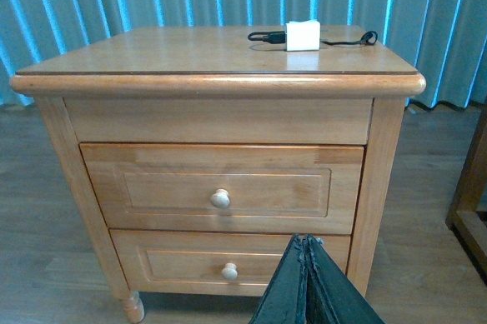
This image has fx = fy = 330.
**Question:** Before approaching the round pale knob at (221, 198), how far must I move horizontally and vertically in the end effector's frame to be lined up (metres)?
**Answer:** left: 0.071 metres, down: 0.189 metres

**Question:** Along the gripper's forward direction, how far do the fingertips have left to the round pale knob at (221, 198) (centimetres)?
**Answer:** about 29.0 centimetres

